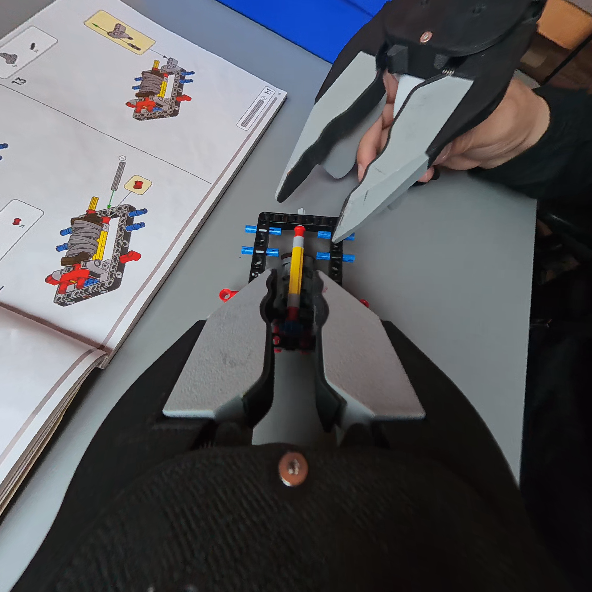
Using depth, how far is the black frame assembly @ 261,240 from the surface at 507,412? roughly 219 millimetres
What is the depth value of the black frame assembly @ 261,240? roughly 160 millimetres
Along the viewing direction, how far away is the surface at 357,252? roughly 200 millimetres
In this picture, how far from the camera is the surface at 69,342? roughly 127 millimetres
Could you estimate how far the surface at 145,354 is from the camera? roughly 144 millimetres
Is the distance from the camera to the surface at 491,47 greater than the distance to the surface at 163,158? no
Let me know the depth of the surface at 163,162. roughly 182 millimetres
